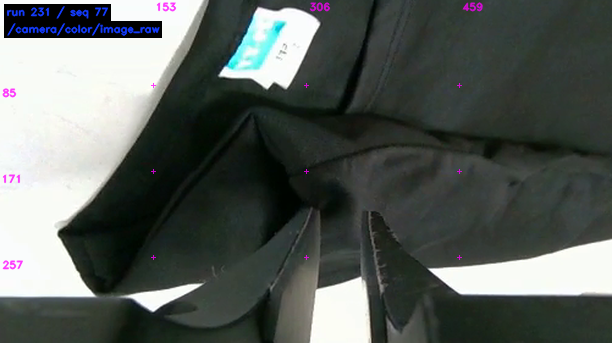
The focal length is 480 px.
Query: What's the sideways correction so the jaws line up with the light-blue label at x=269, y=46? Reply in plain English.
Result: 0.022 m left or so.
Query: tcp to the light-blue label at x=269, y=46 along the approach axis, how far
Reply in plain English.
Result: That'd be 0.044 m.
